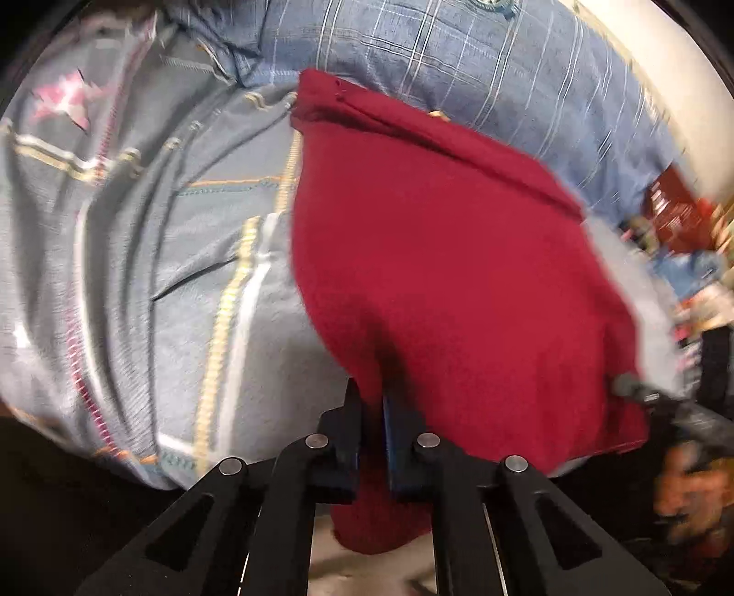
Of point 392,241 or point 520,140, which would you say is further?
point 520,140

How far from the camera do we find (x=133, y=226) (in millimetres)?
124

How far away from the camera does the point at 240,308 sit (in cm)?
12.6

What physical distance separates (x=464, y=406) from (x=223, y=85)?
0.469m

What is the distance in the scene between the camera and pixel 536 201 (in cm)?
27.0

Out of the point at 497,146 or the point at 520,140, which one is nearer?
the point at 497,146

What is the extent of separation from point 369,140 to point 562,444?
0.285 metres

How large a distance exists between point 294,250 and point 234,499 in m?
0.122

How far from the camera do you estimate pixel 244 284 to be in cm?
13.2

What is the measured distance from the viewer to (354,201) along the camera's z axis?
0.582 ft

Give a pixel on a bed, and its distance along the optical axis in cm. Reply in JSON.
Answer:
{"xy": [152, 284], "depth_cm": 11.8}

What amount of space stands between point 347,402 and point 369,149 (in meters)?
0.215

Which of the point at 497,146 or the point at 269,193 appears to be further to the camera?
the point at 497,146

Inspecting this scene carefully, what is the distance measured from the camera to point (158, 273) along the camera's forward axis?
121 mm

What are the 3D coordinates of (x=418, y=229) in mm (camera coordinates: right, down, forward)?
(32, -53, 177)

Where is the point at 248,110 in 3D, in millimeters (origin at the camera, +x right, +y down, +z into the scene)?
(-133, -223, 239)

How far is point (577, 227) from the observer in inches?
10.82

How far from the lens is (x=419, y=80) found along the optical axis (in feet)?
1.163
